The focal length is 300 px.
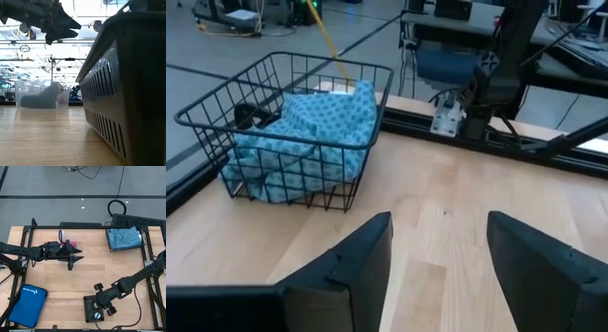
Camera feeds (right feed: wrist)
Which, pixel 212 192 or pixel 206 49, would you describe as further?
pixel 206 49

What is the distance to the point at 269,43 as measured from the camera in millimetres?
3575

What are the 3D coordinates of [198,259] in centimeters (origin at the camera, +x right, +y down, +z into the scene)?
(-20.5, 10.2, 34.2)

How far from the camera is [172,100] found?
2.363m

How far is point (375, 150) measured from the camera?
0.539m

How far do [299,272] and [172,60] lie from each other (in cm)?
361.9

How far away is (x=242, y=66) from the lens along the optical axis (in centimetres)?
298.5

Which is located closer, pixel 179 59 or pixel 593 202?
pixel 593 202

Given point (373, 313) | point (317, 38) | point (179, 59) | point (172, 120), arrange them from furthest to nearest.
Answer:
point (317, 38)
point (179, 59)
point (172, 120)
point (373, 313)

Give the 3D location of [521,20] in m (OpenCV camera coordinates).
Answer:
(0.196, -0.211, 0.417)

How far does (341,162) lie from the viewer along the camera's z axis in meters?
0.357

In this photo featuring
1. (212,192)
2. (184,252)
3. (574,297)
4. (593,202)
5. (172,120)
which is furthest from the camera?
(172,120)

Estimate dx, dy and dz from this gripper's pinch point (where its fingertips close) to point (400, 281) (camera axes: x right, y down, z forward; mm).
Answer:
(-4, 110, 227)

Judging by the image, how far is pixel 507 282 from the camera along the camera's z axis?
87mm

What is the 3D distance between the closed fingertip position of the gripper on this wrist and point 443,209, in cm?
33.4

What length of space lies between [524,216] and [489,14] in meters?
0.806

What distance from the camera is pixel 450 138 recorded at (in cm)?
56.8

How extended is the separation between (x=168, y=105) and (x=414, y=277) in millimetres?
2579

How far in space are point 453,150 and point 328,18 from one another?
184.30 inches

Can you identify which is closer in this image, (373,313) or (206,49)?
(373,313)

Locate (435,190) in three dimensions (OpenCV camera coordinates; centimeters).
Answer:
(7.7, 3.9, 46.6)

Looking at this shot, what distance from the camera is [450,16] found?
0.885 m

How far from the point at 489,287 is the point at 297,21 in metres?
4.705

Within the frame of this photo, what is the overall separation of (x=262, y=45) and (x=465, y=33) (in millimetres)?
3247

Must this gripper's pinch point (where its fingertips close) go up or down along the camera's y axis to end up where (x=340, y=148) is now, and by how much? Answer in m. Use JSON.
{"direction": "up", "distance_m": 0.040}

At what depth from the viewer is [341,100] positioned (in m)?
0.518

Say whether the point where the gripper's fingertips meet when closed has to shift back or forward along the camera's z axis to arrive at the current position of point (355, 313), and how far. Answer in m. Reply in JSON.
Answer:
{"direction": "back", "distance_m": 0.045}
